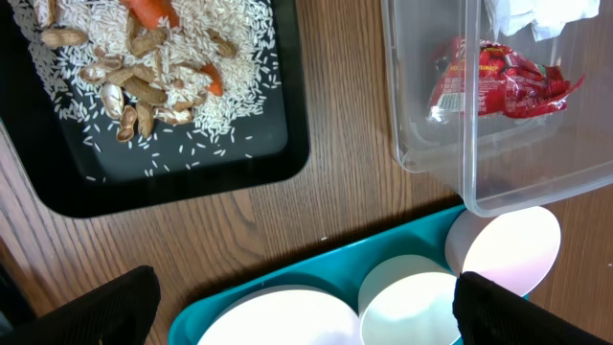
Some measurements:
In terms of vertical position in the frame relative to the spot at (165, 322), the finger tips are further up.
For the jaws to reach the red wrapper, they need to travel 19.2 cm to the right, 2.0 cm up and 20.9 cm forward.
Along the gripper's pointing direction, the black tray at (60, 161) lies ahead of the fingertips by 13.3 cm.
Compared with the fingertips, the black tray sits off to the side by 17.8 cm to the left.
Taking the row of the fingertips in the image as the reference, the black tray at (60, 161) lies above it.
